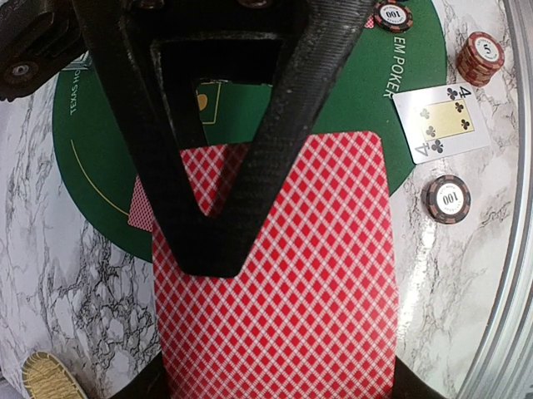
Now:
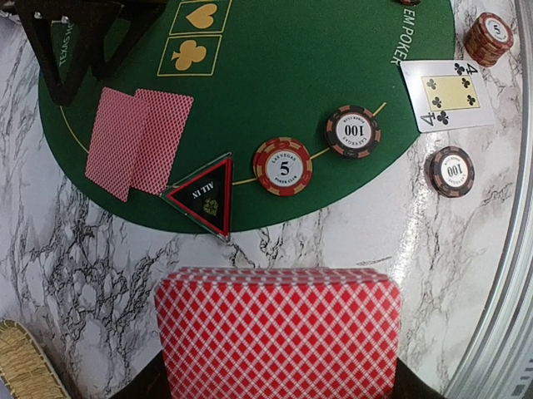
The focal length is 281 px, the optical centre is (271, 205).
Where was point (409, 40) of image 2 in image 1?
[400, 70]
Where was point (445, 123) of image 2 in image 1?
[440, 151]
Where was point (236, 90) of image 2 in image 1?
[239, 137]
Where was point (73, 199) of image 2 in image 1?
[96, 242]
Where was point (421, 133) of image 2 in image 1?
[417, 164]
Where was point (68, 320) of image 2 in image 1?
[98, 351]
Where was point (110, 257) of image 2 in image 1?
[134, 294]
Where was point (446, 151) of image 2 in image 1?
[441, 180]
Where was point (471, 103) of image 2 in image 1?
[466, 127]
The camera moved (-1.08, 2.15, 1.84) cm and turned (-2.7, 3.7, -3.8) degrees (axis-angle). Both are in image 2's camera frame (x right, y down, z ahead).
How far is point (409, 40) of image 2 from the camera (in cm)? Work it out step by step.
Same point in image 1: (400, 70)
Lens distortion: too large to triangulate
Estimated depth ≈ 19.8 cm
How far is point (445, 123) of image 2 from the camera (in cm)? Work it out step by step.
Same point in image 1: (440, 151)
Lens distortion: too large to triangulate
Estimated depth ≈ 19.6 cm
